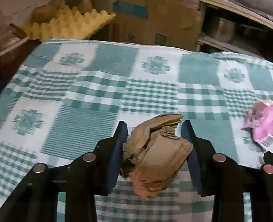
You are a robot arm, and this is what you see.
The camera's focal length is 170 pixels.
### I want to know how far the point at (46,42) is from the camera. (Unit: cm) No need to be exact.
32

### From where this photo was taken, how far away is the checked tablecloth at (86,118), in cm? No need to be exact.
22

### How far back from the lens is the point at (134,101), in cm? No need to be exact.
24

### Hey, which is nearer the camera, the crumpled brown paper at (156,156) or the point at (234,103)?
crumpled brown paper at (156,156)

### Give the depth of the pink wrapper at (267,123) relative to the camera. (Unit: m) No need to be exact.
0.20

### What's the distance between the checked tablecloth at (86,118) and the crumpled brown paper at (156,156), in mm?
148

